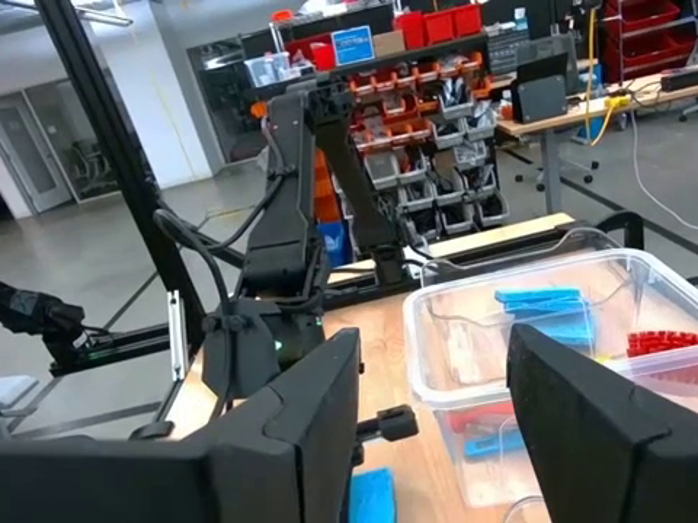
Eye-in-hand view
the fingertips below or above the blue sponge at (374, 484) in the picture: above
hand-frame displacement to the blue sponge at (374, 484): left 0.021 m / down 0.300 m / forward 0.248 m
